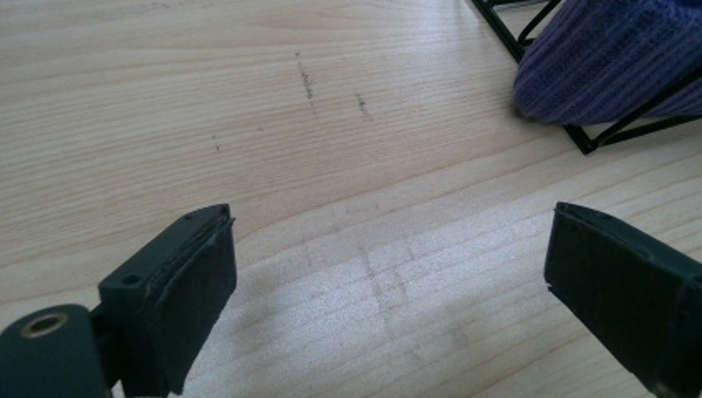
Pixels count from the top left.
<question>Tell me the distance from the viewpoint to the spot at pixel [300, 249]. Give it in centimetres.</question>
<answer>13 centimetres.</answer>
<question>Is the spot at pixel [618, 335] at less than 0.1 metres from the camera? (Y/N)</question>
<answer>Y.</answer>
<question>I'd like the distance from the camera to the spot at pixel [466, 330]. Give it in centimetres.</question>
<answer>12 centimetres.</answer>
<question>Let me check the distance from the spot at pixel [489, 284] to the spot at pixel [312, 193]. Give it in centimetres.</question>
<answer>7 centimetres.</answer>
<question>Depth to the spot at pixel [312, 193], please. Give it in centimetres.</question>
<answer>14 centimetres.</answer>
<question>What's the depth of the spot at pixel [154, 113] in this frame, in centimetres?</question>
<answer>15 centimetres.</answer>
